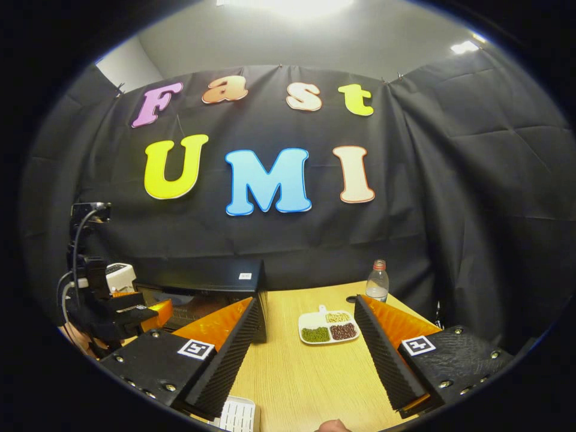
the point at (218, 110) distance from lens (centimeters) = 70
closer to camera (the oven vs the point at (372, 234)) = oven
depth reading for the point at (216, 162) (centimeters) = 69
